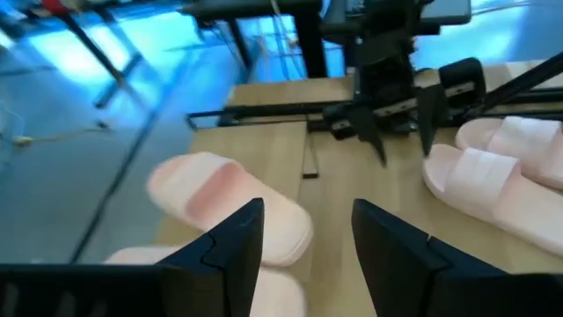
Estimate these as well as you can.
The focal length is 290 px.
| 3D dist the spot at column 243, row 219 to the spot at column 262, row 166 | 33.6 cm |
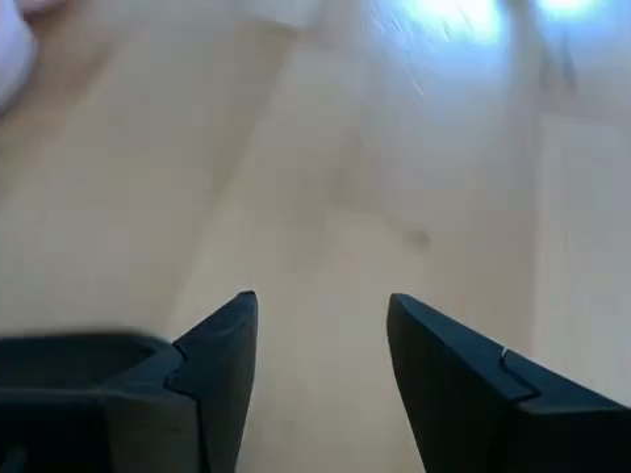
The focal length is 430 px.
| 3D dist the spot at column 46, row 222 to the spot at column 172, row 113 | 8.1 cm |
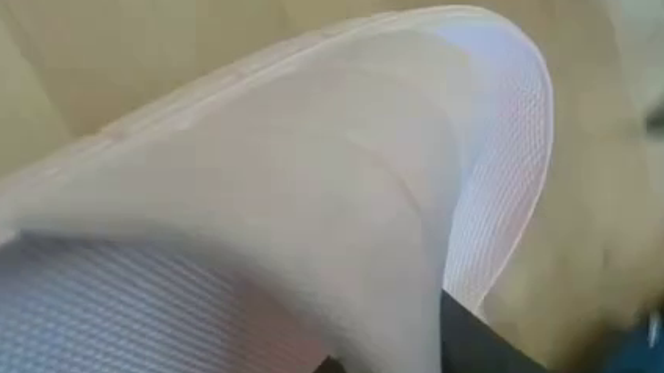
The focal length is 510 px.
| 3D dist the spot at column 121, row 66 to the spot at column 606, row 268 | 29.4 cm |
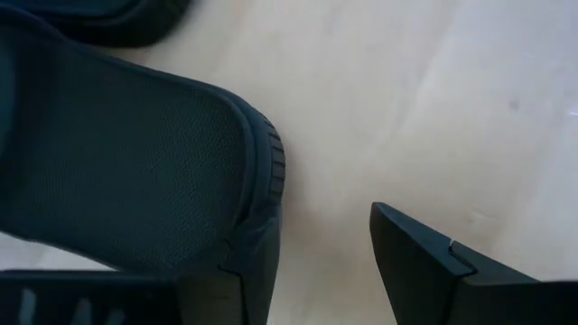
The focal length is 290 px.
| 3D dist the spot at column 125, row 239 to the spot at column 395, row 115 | 12.1 cm |
